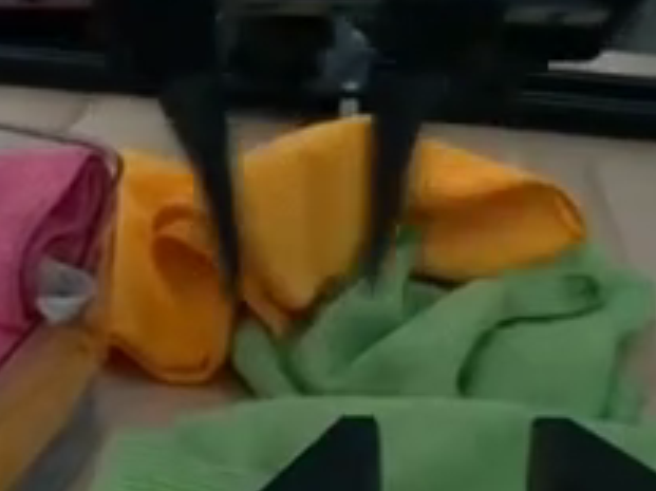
Report the point-to-point distance between point 169,229 and point 410,419.
1. 51.1 cm 2. 13.0 cm 3. 25.7 cm 4. 101.3 cm
Answer: 2. 13.0 cm
depth from camera for point 131,369
1. 42.6 cm 2. 16.7 cm 3. 26.7 cm 4. 68.2 cm
Answer: 1. 42.6 cm
How far is point 347,11 to point 45,403?
1. 15.4 cm 2. 9.9 cm 3. 6.4 cm 4. 4.1 cm
Answer: 1. 15.4 cm
Which object has the greater depth, point 169,229 or point 45,403?
1. point 169,229 2. point 45,403
Answer: 1. point 169,229
From this vantage point, how far off is point 347,11?
1. 27.6 cm 2. 46.3 cm
Answer: 1. 27.6 cm
what depth is point 410,419 at
1. 34.3 cm 2. 19.4 cm 3. 11.0 cm 4. 6.2 cm
Answer: 1. 34.3 cm
Please compute the straight-line distance between point 366,464 and point 131,369.
1. 64.7 cm 2. 34.8 cm 3. 18.7 cm
Answer: 2. 34.8 cm
